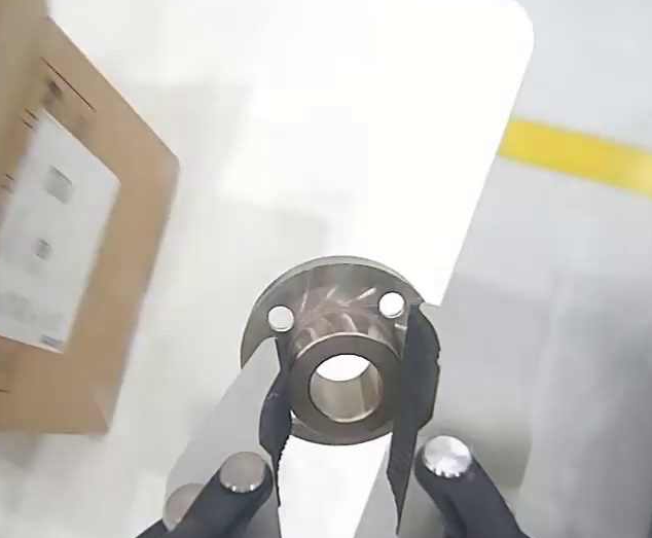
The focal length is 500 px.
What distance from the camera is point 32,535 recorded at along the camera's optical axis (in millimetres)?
364

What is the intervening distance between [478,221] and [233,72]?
2.275 ft

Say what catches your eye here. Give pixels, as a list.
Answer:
- metal flanged bushing (340, 386)

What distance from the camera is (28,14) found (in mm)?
211

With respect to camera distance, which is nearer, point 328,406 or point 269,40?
point 328,406

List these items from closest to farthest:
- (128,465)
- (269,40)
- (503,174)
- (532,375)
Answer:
(128,465) < (269,40) < (532,375) < (503,174)

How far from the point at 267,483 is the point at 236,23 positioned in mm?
468

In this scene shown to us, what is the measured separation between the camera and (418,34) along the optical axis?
0.42 metres

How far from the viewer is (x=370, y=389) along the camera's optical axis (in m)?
0.13

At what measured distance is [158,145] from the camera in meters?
0.40

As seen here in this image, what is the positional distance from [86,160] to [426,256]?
0.23 m

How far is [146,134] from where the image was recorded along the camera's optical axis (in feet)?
1.25

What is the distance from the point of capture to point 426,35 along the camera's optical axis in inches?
16.67

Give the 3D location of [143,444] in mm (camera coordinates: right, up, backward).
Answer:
(-142, -135, -367)

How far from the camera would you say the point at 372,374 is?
131 mm

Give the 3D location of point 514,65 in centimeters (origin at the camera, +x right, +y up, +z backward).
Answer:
(14.6, 15.7, -39.9)

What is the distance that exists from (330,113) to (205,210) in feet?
0.42

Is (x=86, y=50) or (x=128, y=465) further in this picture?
(x=86, y=50)
